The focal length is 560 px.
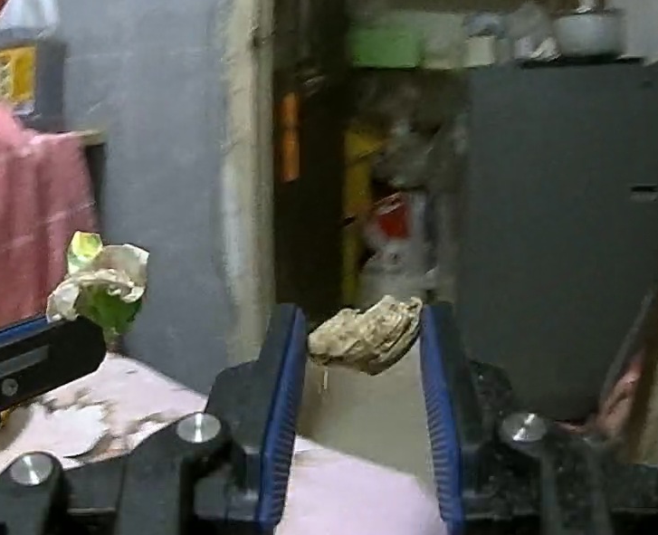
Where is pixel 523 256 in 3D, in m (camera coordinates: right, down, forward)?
(0.408, -0.016, 1.123)

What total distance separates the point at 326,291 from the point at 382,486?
4.185ft

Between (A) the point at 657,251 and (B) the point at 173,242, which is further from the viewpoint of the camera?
(A) the point at 657,251

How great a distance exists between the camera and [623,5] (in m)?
1.352

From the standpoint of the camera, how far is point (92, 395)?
0.484 m

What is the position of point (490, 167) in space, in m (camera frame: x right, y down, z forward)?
(0.325, -0.198, 1.075)

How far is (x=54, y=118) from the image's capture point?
2.261 feet

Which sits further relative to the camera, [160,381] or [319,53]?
[319,53]

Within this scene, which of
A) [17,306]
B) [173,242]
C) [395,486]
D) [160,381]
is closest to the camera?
[395,486]

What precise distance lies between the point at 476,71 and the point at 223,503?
1.081 m

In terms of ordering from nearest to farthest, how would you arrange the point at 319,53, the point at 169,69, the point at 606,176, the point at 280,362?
1. the point at 280,362
2. the point at 169,69
3. the point at 606,176
4. the point at 319,53

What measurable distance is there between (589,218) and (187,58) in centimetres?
85.3

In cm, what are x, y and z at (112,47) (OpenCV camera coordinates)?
(-34.1, -32.9, 76.7)

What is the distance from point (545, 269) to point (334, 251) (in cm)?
70.2

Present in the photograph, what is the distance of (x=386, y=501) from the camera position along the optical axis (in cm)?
42.2

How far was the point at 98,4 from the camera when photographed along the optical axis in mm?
750

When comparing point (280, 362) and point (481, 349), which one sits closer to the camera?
point (280, 362)

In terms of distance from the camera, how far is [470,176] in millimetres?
1086

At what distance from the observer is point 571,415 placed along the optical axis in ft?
4.029

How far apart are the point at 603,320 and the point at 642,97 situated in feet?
1.640

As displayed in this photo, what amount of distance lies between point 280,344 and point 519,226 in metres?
1.079

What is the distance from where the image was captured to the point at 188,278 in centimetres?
85.8

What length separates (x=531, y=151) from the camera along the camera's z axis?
1057mm
